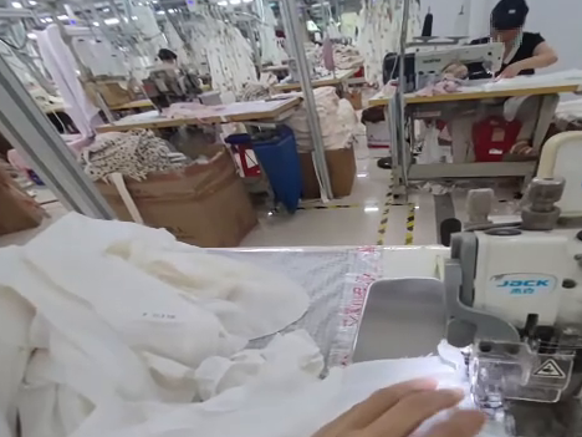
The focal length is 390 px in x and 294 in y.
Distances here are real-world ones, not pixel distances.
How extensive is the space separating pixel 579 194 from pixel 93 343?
0.439 metres

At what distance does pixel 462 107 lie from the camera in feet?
6.790

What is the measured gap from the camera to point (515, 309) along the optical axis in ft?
0.642

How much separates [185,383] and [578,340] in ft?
1.129

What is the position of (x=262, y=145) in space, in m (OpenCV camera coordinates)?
(-0.128, -0.468, 2.196)

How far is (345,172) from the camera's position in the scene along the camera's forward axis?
2688mm

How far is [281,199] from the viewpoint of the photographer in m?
2.412

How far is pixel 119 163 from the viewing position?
1.830m

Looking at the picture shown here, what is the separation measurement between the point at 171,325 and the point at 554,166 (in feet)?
1.260

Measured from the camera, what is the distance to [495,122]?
2.500 meters

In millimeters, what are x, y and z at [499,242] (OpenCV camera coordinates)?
(109, 16, 193)

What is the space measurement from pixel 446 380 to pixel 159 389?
11.26 inches

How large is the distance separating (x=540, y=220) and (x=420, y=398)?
14.8cm

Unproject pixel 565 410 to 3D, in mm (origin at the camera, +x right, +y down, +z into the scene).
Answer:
(182, 166, 210)

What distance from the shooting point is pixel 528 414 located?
0.720ft

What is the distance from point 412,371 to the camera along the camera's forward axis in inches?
9.88

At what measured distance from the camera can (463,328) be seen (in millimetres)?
203
